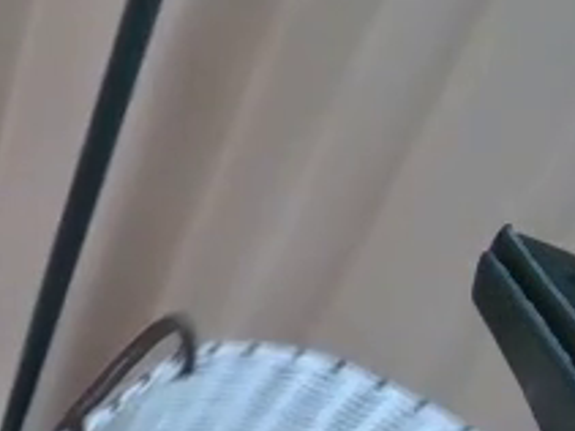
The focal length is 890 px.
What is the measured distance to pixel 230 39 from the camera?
0.794m

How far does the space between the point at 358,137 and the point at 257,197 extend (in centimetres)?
11.1

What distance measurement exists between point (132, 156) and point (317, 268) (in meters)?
0.232

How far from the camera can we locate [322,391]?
0.817 meters

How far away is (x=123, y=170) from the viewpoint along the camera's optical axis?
2.829 feet

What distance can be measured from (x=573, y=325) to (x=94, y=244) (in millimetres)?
783

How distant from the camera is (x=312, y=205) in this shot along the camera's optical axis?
0.903 m

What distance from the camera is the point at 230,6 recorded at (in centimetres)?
77.8

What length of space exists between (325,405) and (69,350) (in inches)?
13.20

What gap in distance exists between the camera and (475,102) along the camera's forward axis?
0.852 m

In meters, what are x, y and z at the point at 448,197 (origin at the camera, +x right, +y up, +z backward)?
(0.148, 0.014, -0.913)

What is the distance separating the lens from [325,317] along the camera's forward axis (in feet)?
3.249

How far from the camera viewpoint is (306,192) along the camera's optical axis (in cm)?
89.3

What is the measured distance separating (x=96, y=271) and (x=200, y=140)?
0.646 feet

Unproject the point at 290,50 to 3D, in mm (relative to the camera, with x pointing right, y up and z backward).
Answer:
(-3, 141, -803)

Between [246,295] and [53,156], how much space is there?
258 millimetres

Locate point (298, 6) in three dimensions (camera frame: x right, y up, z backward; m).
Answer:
(0.004, 0.173, -0.783)

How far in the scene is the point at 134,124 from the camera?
0.836 metres
